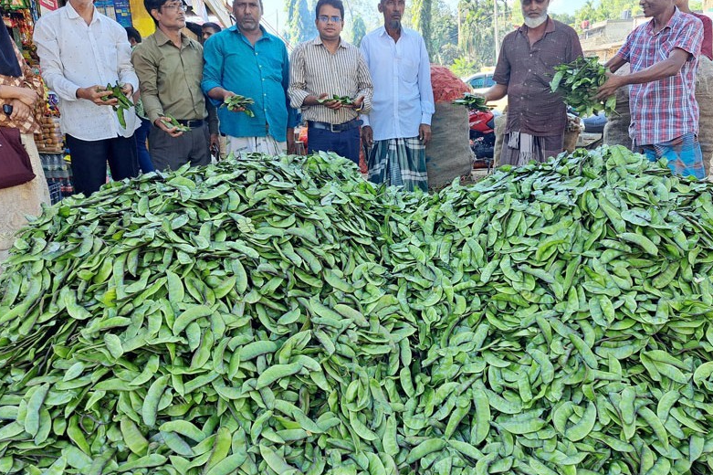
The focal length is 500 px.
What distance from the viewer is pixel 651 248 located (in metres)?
1.58

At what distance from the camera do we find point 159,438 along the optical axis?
137cm

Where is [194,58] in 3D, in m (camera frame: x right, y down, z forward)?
(-1.12, -1.25, 3.50)

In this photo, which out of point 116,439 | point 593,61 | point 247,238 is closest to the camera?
point 116,439

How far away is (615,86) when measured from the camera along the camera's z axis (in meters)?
2.98

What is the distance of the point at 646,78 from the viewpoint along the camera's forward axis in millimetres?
2943

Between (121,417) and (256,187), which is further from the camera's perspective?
(256,187)

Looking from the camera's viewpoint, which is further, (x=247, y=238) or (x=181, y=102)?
(x=181, y=102)

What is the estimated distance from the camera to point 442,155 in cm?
492

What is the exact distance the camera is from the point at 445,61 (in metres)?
56.6

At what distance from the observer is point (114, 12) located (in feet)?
19.3

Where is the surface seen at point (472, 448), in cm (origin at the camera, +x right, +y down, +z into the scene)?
(33, 60, 143)

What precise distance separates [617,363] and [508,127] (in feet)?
8.58

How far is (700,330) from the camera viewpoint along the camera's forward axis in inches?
59.8

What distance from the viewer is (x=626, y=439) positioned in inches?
55.1

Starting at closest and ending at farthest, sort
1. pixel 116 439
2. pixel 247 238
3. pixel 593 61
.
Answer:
pixel 116 439
pixel 247 238
pixel 593 61

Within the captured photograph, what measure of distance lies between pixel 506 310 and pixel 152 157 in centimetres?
274

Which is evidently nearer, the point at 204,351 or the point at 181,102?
the point at 204,351

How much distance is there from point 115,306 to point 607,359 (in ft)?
4.80

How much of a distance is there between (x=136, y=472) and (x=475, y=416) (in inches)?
37.1

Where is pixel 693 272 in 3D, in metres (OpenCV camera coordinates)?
(1.10, 0.11, 1.62)

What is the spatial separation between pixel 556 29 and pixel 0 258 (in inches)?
150

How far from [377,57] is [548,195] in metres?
2.48
